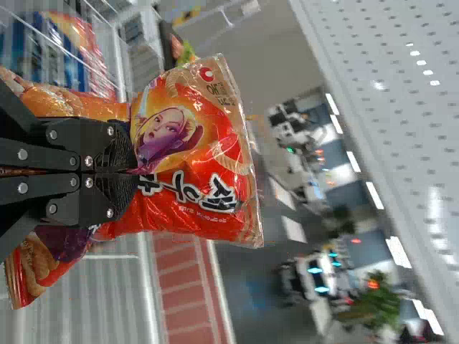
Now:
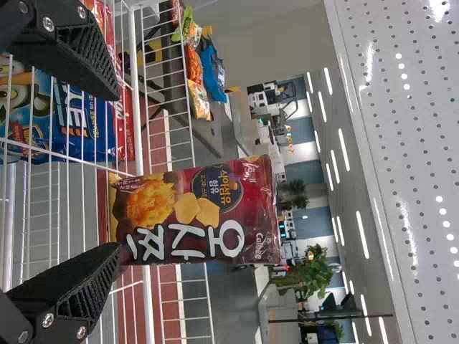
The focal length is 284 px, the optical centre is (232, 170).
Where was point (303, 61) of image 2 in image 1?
[312, 76]
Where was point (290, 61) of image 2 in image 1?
[299, 79]
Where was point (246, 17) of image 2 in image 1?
[246, 46]
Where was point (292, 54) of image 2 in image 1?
[300, 72]
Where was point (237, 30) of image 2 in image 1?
[240, 60]
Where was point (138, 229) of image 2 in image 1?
hidden
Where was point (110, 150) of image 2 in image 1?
hidden
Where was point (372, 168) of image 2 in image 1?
[342, 92]
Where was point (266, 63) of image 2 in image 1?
[276, 85]
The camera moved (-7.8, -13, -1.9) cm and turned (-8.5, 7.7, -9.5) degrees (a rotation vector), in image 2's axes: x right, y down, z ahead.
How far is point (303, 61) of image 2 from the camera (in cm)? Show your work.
In image 1: (312, 76)
Lens distortion: small
With the camera's turn undone = (312, 76) rotated by (8.5, -7.7, 9.5) degrees = (294, 43)
Parallax in y = 43 - 61 = -18 px
Pixels from centre = 43 - 170 = -127 px
Depth = (focal length · move down - pixels from centre · move ahead) / parallax = (284 · (-13) - (-127) · (-1.9)) / (-18) = (-3692 - 241.3) / (-18) = -3933.3 / (-18) = 218.5 cm
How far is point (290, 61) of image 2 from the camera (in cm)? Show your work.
In image 1: (299, 79)
Lens distortion: small
With the camera's turn undone = (299, 79) rotated by (8.5, -7.7, 9.5) degrees = (280, 43)
Parallax in y = 43 - 61 = -18 px
Pixels from centre = 43 - 170 = -127 px
Depth = (focal length · move down - pixels from centre · move ahead) / parallax = (284 · (-13) - (-127) · (-1.9)) / (-18) = (-3692 - 241.3) / (-18) = -3933.3 / (-18) = 218.5 cm
